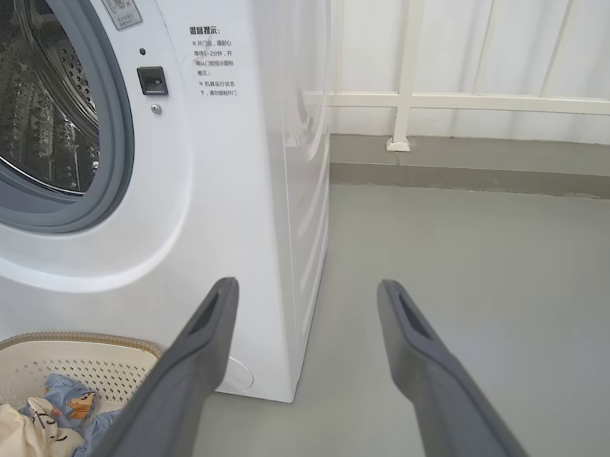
How far off is the white railing seen at (518, 102) from whoever took this picture, in metres? Reply in plain English.
=> Around 0.977m.
The spot at pixel (573, 285) or the spot at pixel (76, 338): which one is nearer the camera? Reply in plain English.
=> The spot at pixel (76, 338) is the nearer one.
Does the spot at pixel (356, 199) lie farther from the camera than the spot at pixel (533, 397)?
=> Yep.
